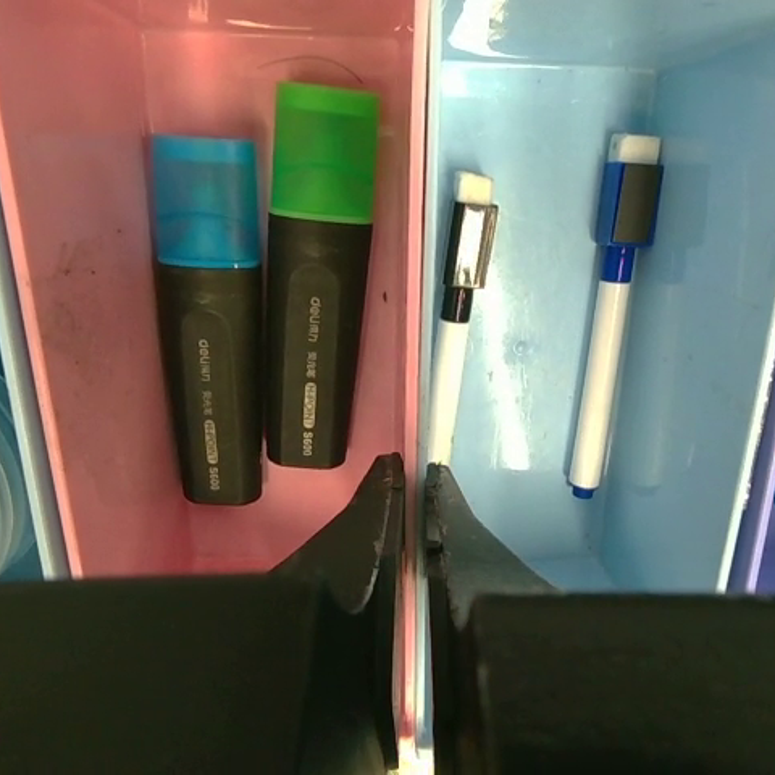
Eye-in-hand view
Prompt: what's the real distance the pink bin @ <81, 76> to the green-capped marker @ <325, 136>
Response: around 5.2 cm

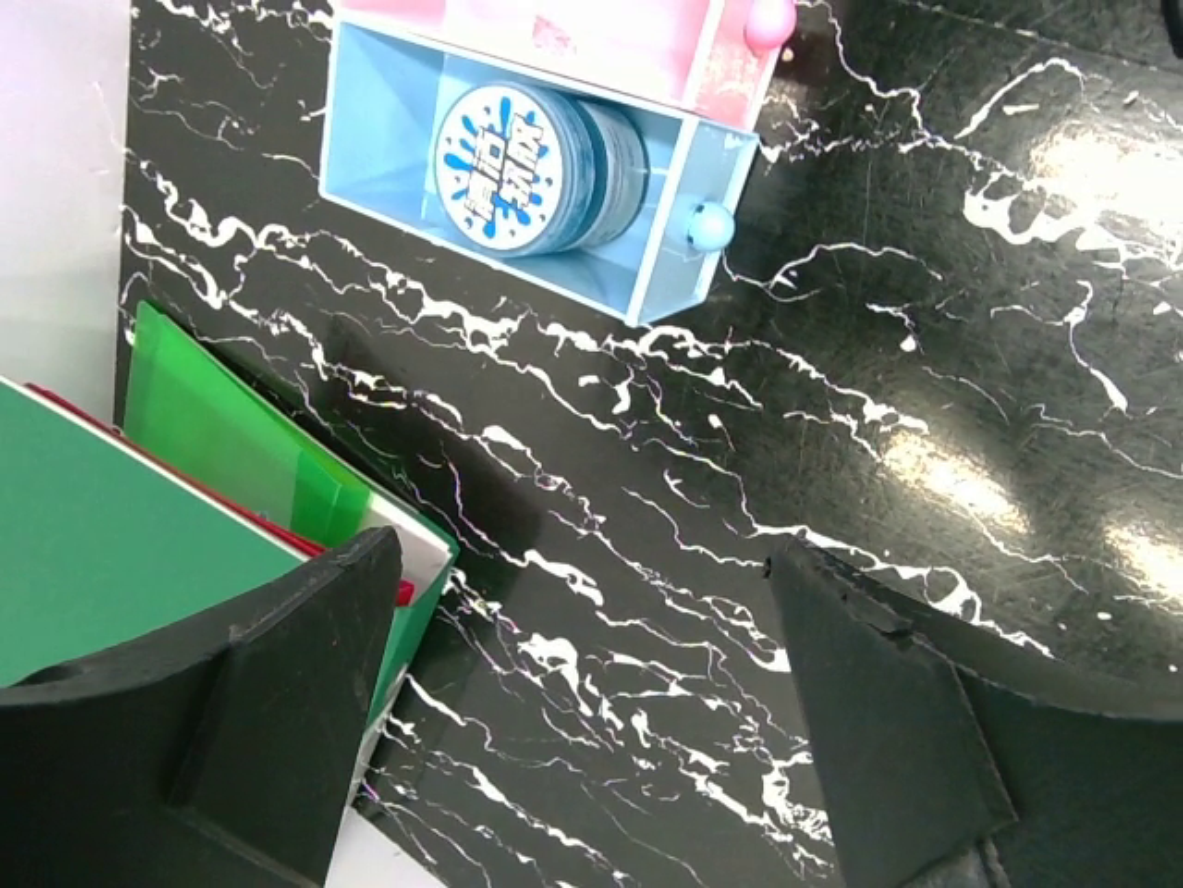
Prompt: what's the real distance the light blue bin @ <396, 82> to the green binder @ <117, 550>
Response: around 29.6 cm

